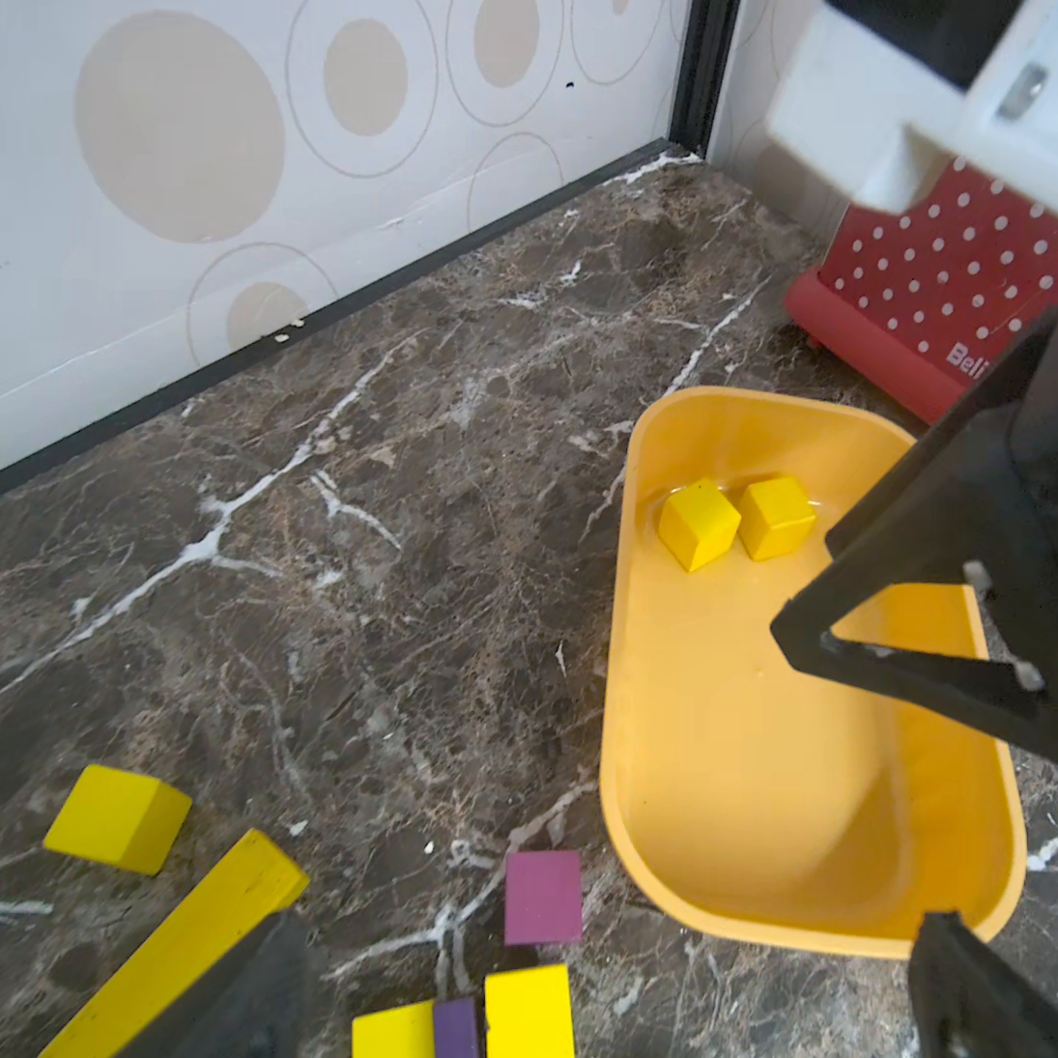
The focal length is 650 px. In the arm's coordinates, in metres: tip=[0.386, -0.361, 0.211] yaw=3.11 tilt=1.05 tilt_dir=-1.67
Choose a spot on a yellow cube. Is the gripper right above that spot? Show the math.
Yellow cube: at (528, 1021)
Spot straight below the gripper: (563, 994)
Offset right in the image ≈ -0.013 m
Offset up in the image ≈ -0.007 m
Image right, in the arm's axes = (cos(yaw), sin(yaw)) = (cos(3.11), sin(3.11)) = (-1.000, 0.032)
Image up, in the arm's axes = (-sin(yaw), cos(yaw)) = (-0.032, -1.000)
Move = offset right * image right + offset up * image up = -0.013 * (-1.000, 0.032) + (-0.007) * (-0.032, -1.000) = (0.013, 0.007) m
Target = tip + move = (0.386, -0.361) + (0.013, 0.007) = (0.399, -0.354) m
Length of the move = sqrt(0.013^2 + 0.007^2) = 0.015 m
Lined up (within 0.02 m)? 0.015 < 0.02, so yes
